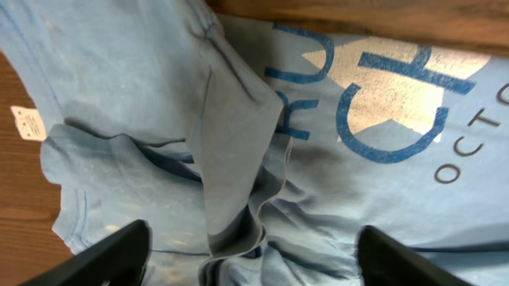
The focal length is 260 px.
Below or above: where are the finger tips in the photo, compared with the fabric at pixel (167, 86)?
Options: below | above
below
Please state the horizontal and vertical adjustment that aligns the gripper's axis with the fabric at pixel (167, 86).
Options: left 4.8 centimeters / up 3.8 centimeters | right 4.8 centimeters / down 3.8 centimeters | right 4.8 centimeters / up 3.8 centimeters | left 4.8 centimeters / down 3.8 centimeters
left 4.8 centimeters / up 3.8 centimeters
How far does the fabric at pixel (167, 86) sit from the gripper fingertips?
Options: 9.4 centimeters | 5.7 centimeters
9.4 centimeters
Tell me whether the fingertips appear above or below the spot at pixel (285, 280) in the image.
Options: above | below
above
